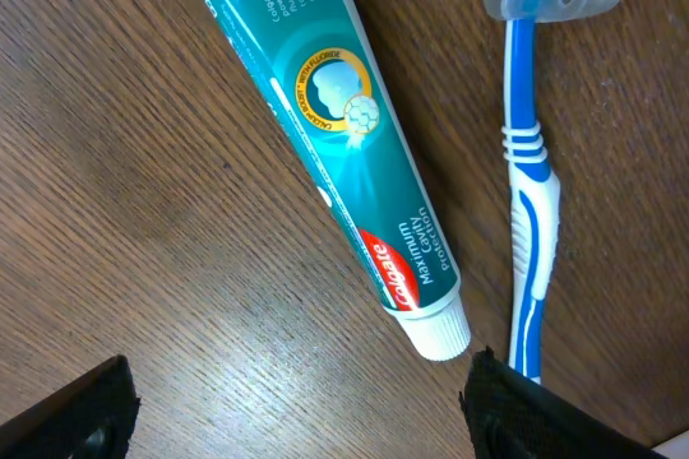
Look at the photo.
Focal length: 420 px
(1) For a person standing where the camera is and facing the same way, which hand, left or right, is farther from the blue-white toothbrush near (x=528, y=203)? Answer in JSON.
Solution: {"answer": "left"}
(2) Is a small leftward camera yaw a good way to centre the blue-white toothbrush near (x=528, y=203)? Answer in JSON.
Solution: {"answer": "no"}
